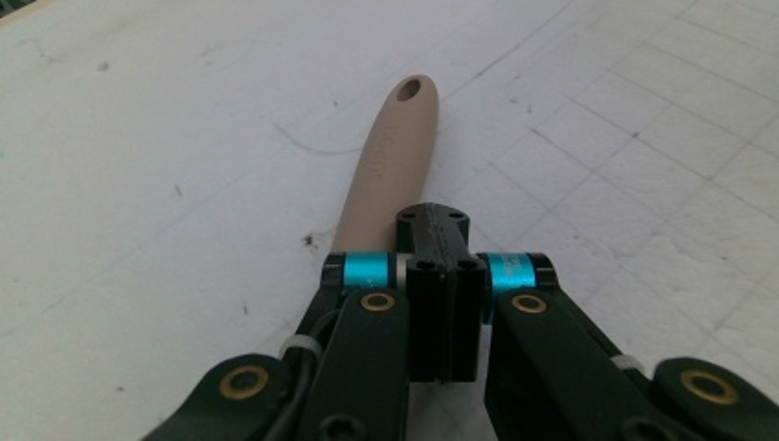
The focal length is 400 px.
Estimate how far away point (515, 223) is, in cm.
11.4
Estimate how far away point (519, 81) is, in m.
0.143
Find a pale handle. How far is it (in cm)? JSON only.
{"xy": [388, 180], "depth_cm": 10.3}
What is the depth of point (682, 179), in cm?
11.4
